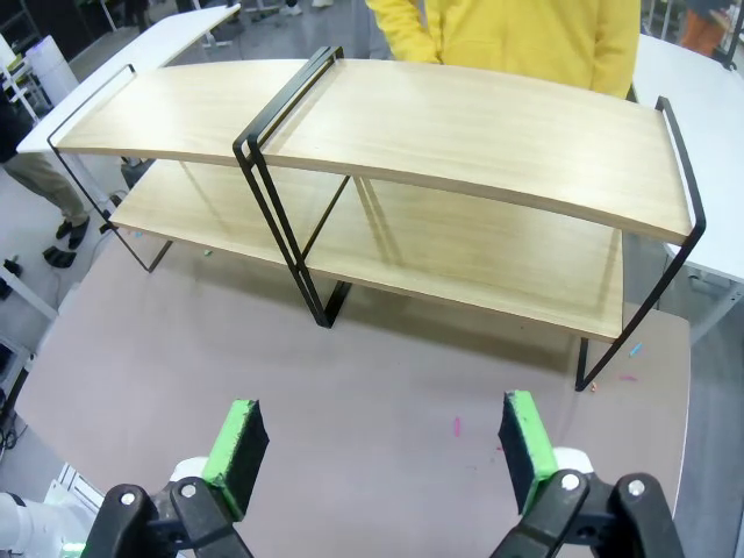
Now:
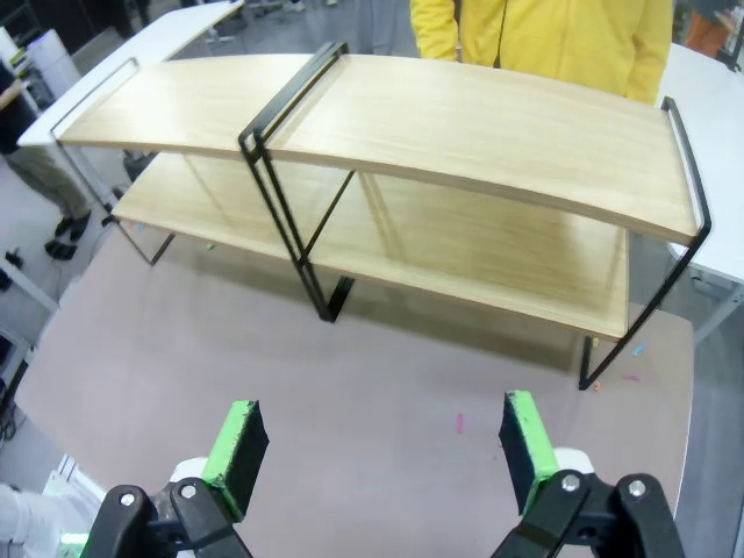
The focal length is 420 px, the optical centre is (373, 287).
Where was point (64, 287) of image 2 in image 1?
[63, 295]
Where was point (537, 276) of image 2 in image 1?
[532, 277]
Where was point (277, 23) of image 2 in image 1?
[273, 28]
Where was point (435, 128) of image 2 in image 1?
[428, 132]
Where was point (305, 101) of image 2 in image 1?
[299, 107]
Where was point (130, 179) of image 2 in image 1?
[128, 186]
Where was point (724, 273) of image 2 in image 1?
[723, 272]
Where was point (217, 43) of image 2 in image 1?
[214, 48]
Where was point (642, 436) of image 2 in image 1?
[640, 436]
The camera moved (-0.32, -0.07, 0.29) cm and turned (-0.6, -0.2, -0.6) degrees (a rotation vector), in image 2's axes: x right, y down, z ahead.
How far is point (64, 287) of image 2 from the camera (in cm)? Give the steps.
Same point in image 1: (63, 295)
Lens distortion: too large to triangulate
Estimated depth: about 183.3 cm
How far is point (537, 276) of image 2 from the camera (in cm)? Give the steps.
Same point in image 1: (532, 277)
Lens distortion: too large to triangulate
Estimated depth: about 46.8 cm
